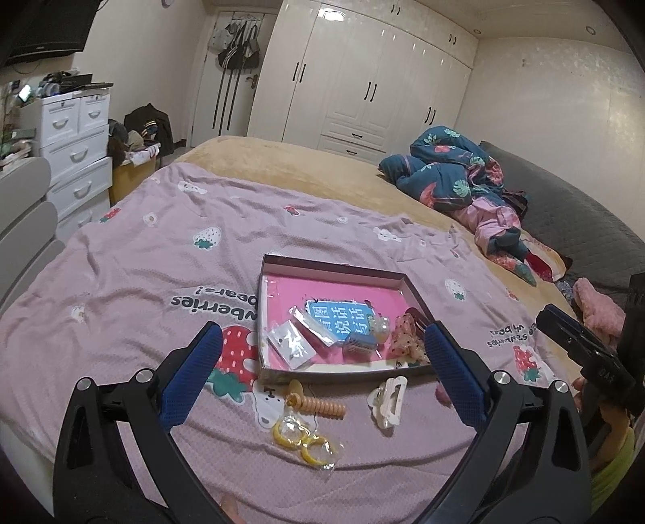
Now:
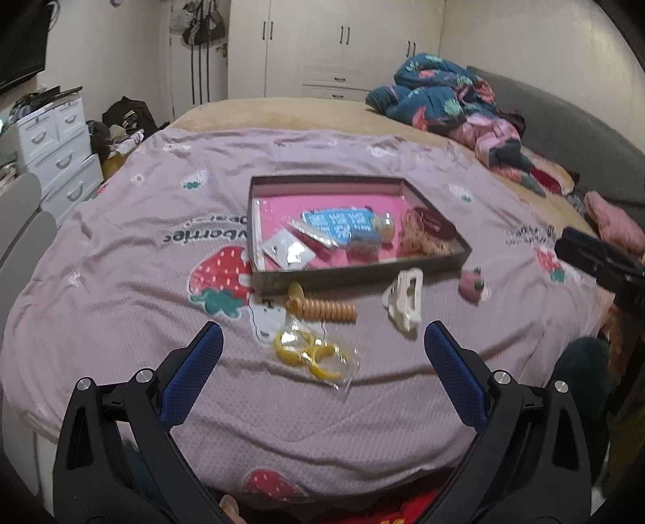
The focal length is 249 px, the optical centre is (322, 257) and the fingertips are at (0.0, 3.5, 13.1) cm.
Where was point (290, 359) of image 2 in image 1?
[285, 445]
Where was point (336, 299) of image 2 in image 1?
[329, 397]
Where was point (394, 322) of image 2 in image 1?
[376, 421]
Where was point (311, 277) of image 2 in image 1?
[310, 376]
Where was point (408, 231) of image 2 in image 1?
[401, 336]
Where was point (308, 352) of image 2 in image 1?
[302, 441]
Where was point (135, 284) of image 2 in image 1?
[142, 345]
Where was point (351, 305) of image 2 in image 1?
[342, 405]
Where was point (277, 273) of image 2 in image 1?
[282, 371]
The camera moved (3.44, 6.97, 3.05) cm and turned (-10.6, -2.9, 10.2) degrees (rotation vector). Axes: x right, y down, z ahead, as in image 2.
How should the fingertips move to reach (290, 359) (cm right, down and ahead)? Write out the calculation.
Match in image 1: (285, 445)
Lens distortion: too large to triangulate
Depth by eye ≈ 21.0 cm
Right of the camera ≈ -2.9 cm
Down from the camera ≈ 9.2 cm
From the fingertips = (right, down, depth) - fingertips = (-2.9, 9.2, 21.0) - (0.0, 3.5, 13.1) = (-2.9, 5.7, 7.9) cm
Between the fingers? no
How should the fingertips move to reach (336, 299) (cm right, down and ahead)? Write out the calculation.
Match in image 1: (329, 397)
Lens distortion: too large to triangulate
Depth by eye ≈ 27.7 cm
Right of the camera = (x - centre x) × depth / focal length = (336 - 322) × 27.7 / 249 = 1.6 cm
Down from the camera = (y - centre y) × depth / focal length = (299 - 257) × 27.7 / 249 = 4.7 cm
From the fingertips = (right, down, depth) - fingertips = (1.6, 4.7, 27.7) - (0.0, 3.5, 13.1) = (1.6, 1.2, 14.6) cm
Between the fingers? no
